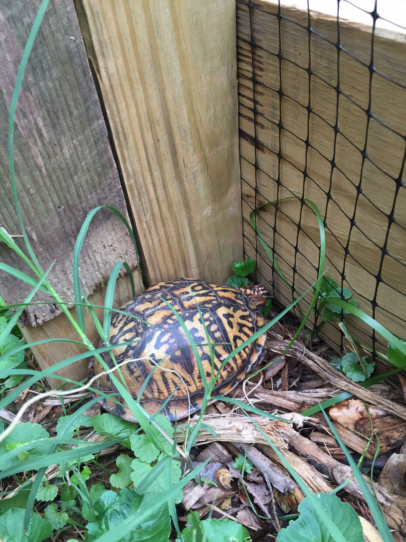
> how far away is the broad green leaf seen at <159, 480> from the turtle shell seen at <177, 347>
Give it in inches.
4.4 inches
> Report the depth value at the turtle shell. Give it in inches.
17.4 inches
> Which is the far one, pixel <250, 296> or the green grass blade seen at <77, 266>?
pixel <250, 296>
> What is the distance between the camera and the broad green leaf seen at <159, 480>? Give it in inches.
14.0 inches
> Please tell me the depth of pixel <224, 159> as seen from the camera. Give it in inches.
17.0 inches
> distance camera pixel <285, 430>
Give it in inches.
16.2 inches
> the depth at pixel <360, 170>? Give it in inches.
14.1 inches
